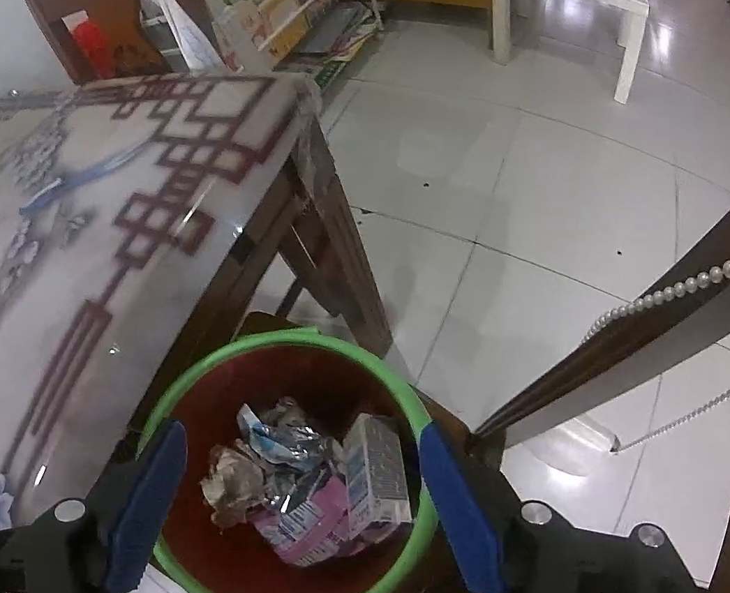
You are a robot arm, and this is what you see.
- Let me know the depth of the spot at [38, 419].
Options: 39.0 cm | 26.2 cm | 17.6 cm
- 26.2 cm
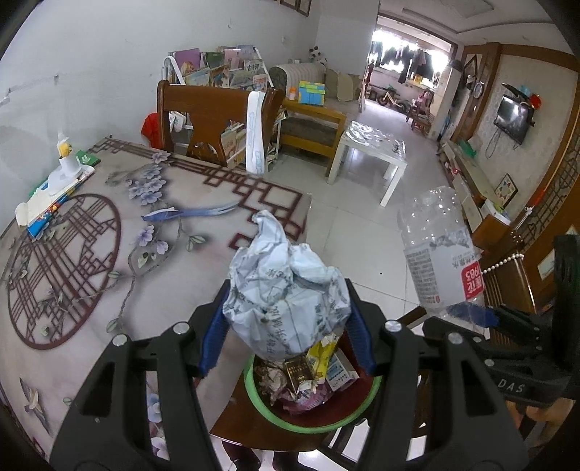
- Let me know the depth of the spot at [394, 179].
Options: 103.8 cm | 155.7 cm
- 155.7 cm
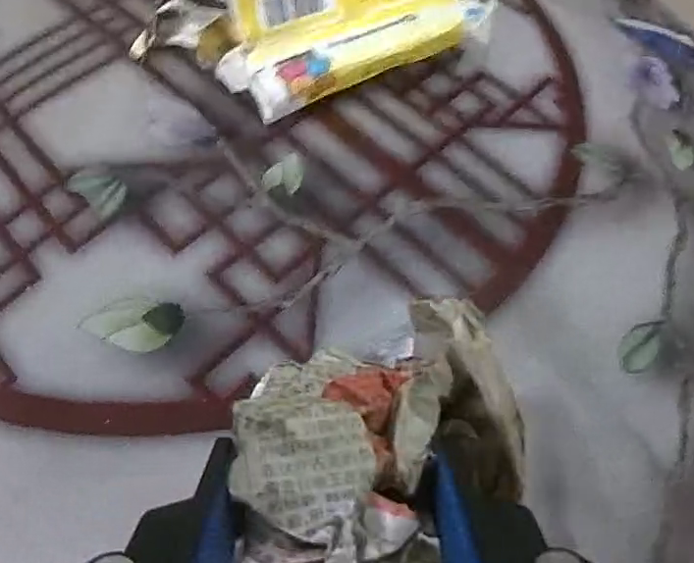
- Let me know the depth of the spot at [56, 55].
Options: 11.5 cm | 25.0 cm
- 25.0 cm
